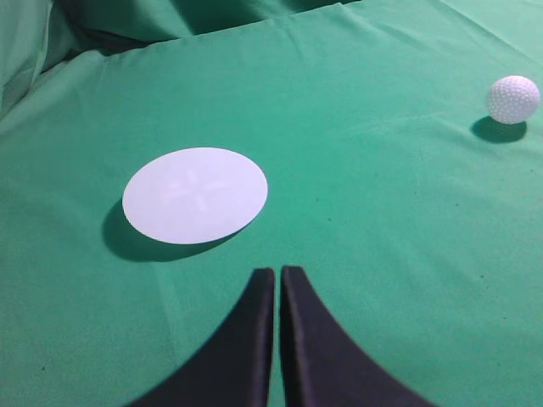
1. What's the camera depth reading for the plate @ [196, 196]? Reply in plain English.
Approximately 0.280 m.
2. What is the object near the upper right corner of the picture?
It is a small, pale, dimpled ball resembling a golf ball.
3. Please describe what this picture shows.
The picture shows a flat white disc resembling a plate and a pale dimpled ball on a green surface, with the two dark tips of a gripper at the bottom edge.
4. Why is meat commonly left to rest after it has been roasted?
Resting allows the juices to settle within the meat, so that less liquid is lost when it is carved.
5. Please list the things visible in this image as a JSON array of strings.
["white plate-like disc", "pale dimpled ball", "green surface", "dark gripper tips"]
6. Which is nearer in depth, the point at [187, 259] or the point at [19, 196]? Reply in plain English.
Pretty sure it's the point at [187, 259].
